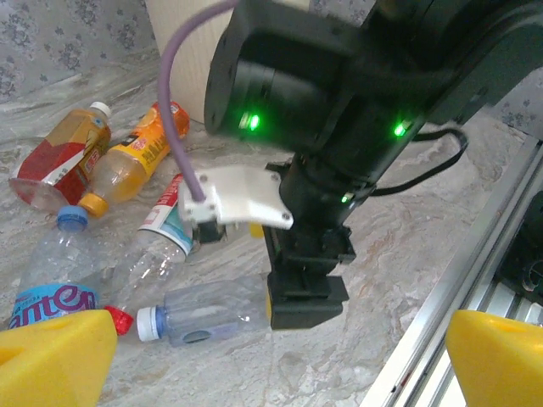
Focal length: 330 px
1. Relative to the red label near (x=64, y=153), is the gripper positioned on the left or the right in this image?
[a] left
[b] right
[b]
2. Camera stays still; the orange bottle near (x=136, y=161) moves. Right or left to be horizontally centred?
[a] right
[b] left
[a]
